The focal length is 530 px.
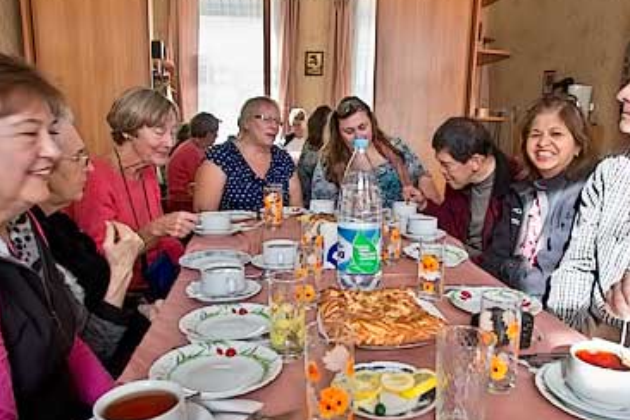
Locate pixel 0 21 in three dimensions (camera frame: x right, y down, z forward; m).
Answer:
(-1.68, -1.01, 3.10)

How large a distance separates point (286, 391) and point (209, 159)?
6.68 ft

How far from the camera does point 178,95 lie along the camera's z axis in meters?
5.43

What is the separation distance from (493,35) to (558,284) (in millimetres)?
4787

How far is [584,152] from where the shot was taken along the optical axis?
82.0 inches

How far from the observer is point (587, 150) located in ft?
6.86

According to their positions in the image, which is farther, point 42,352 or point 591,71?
point 591,71

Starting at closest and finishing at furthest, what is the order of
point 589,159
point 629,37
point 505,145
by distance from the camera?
point 589,159 < point 629,37 < point 505,145

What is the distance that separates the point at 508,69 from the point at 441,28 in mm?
2154

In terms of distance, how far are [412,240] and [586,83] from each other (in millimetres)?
3060

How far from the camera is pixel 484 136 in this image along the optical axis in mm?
2468

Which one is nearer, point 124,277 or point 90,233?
point 124,277

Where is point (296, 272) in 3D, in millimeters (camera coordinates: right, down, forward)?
(-37, 144, 1216)

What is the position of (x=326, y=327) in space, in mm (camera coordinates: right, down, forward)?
(23, 222, 991)

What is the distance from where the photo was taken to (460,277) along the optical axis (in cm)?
147

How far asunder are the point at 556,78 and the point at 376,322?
4.28m

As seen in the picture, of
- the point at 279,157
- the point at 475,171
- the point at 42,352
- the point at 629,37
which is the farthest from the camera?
the point at 629,37

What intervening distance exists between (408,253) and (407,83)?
2.30 m

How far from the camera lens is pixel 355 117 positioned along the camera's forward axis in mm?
2832

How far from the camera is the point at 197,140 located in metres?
4.30

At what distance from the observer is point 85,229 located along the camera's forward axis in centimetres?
209

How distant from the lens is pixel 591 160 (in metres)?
2.06

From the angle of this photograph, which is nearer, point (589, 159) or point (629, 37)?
point (589, 159)
